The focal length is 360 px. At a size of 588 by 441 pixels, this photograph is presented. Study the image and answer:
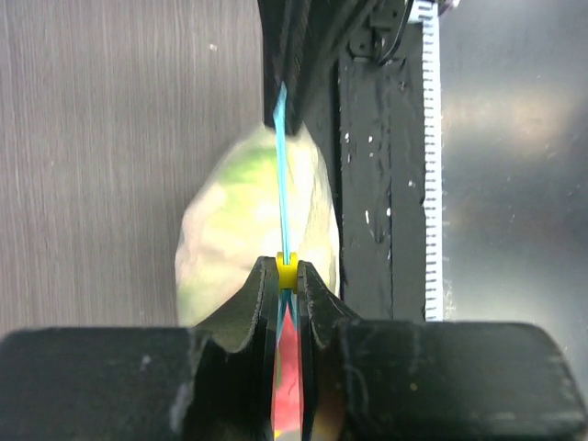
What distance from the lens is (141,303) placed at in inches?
14.28

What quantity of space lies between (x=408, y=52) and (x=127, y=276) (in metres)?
0.397

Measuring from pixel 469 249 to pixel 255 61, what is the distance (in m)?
0.334

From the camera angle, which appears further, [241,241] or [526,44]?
[526,44]

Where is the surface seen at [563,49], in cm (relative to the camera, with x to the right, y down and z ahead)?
(35.2, -22.7, 46.8)

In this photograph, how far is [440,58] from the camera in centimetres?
43.1

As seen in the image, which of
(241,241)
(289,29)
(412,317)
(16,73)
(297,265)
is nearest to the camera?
(289,29)

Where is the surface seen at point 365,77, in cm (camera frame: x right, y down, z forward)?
(8.0, -16.5, 41.0)

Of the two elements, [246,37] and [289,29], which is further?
[246,37]

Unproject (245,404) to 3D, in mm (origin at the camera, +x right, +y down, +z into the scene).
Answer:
(-8, 31, 62)

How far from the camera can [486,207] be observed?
1.468ft

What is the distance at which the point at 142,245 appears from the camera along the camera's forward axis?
0.362 meters

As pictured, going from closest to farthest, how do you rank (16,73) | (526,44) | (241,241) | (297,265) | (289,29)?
(289,29) → (297,265) → (241,241) → (16,73) → (526,44)

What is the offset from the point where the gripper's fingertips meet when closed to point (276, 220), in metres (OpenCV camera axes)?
(-0.007, -0.020, 0.055)

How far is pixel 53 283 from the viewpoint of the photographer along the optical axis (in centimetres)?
34.5

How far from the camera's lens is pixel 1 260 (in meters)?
0.335

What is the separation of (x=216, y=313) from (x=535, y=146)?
0.512m

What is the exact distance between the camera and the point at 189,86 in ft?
1.212

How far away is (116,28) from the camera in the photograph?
0.353 metres

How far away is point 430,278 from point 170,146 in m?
0.330

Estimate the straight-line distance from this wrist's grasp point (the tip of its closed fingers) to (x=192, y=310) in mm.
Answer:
88

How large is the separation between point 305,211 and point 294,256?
2.76 inches

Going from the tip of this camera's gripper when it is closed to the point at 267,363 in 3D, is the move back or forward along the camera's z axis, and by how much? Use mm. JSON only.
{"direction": "back", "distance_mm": 41}

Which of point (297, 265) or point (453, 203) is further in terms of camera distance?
point (453, 203)

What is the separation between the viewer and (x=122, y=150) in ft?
1.170

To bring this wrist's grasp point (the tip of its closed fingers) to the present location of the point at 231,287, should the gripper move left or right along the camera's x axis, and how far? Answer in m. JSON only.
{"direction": "left", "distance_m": 0.032}

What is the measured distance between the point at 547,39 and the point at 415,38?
190mm
